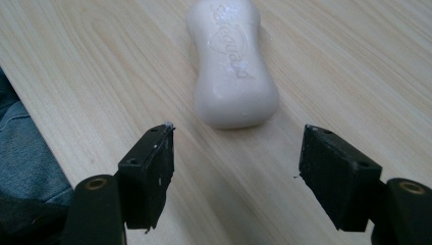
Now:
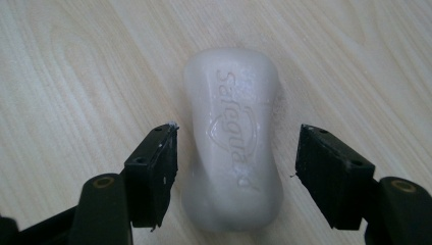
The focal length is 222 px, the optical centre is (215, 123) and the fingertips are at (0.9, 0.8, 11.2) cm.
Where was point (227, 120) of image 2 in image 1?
[222, 35]
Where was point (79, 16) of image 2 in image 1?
[101, 1]
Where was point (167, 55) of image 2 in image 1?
[171, 19]
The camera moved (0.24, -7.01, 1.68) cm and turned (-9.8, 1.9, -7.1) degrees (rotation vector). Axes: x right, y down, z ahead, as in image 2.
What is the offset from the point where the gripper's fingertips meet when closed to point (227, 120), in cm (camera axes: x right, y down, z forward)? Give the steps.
Match in image 1: (222, 35)
Lens distortion: small
Without the rotation = (222, 35) rotated by (9.8, -1.9, 7.1) degrees = (229, -11)
Parallax in y = -11 - 120 = -131 px
Pixels from centre = -11 - 123 = -134 px
Depth = (focal length * move down - pixels from centre * move ahead) / parallax = (222 * (-7.01) - (-134) * 1.68) / (-131) = (-1556.22 - (-225.12)) / (-131) = -1331.1 / (-131) = 10.2 cm
Right of the camera = (x - centre x) * depth / focal length = (227 - 215) * 10.2 / 222 = 0.6 cm
Down from the camera = (y - centre y) * depth / focal length = (120 - 123) * 10.2 / 222 = -0.1 cm
From the fingertips = (right, down, depth) - fingertips = (0.6, -0.1, 10.2) - (0.9, 0.8, 11.2) = (-0.3, -0.9, -1.0) cm
Between the fingers? maybe
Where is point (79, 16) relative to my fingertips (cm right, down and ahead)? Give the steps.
Match in image 1: (101, 1)
Lens distortion: small
Without the rotation = (101, 1) rotated by (9.8, -1.9, 7.1) degrees = (97, -74)
Parallax in y = -74 - 16 = -90 px
Pixels from centre = -74 - 123 = -197 px
Depth = (focal length * move down - pixels from centre * move ahead) / parallax = (222 * (-7.01) - (-197) * 1.68) / (-90) = (-1556.22 - (-330.96)) / (-90) = -1225.26 / (-90) = 13.6 cm
Right of the camera = (x - centre x) * depth / focal length = (79 - 215) * 13.6 / 222 = -8.3 cm
Down from the camera = (y - centre y) * depth / focal length = (16 - 123) * 13.6 / 222 = -6.6 cm
From the fingertips = (right, down, depth) - fingertips = (-8.3, -6.6, 13.6) - (0.9, 0.8, 11.2) = (-9.2, -7.4, 2.4) cm
Between the fingers? no
